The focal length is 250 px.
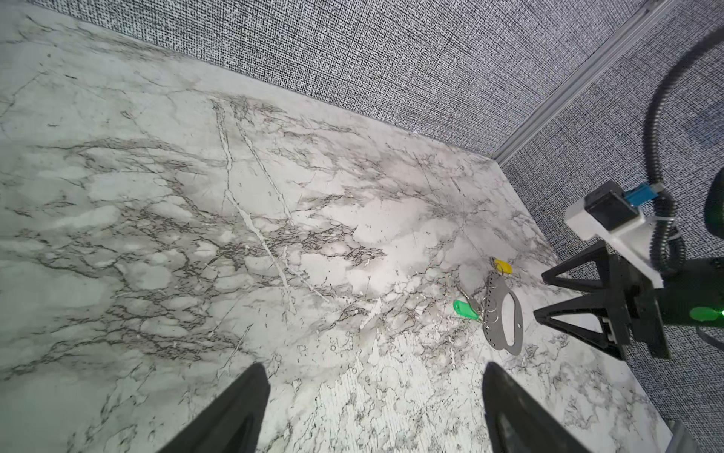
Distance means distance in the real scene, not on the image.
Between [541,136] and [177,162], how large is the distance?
0.907 metres

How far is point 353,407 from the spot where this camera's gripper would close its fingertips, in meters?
0.184

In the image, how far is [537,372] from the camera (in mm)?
395

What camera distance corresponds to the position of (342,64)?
497 mm

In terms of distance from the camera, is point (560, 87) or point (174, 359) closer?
point (174, 359)

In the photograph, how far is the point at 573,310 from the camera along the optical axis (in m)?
0.266

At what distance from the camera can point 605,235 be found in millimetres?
237

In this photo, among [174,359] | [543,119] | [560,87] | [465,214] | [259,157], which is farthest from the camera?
[543,119]

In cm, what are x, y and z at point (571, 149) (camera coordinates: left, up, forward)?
(-55.8, 21.8, 71.1)

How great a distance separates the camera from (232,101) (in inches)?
14.78

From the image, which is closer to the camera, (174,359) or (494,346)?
(174,359)

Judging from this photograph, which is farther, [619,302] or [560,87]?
[560,87]

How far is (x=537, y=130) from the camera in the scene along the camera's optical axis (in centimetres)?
78.1

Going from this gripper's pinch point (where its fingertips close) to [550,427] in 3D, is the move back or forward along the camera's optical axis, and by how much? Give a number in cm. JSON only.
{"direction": "back", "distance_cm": 3.4}

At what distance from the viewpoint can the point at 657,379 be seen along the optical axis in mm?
566

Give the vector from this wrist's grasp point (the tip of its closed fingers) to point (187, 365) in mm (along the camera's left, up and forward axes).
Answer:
(146, -48, 106)

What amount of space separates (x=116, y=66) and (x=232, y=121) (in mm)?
132

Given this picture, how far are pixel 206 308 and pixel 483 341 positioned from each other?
0.357 metres

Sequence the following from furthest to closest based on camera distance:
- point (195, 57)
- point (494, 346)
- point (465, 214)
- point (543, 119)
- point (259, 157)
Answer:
1. point (543, 119)
2. point (465, 214)
3. point (195, 57)
4. point (494, 346)
5. point (259, 157)

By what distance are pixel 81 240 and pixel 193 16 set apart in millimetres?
353

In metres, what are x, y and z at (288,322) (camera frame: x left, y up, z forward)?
(0.084, -0.084, 0.255)

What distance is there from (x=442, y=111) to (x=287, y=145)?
451 mm

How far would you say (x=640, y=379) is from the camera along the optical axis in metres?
0.587

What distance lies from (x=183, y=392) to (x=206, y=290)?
0.076 meters

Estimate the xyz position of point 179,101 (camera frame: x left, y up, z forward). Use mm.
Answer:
(251, 159, 329)

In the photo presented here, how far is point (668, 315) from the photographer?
9.18 inches

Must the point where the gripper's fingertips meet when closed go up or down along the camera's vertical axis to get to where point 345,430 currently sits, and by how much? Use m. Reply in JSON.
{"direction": "down", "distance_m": 0.117}
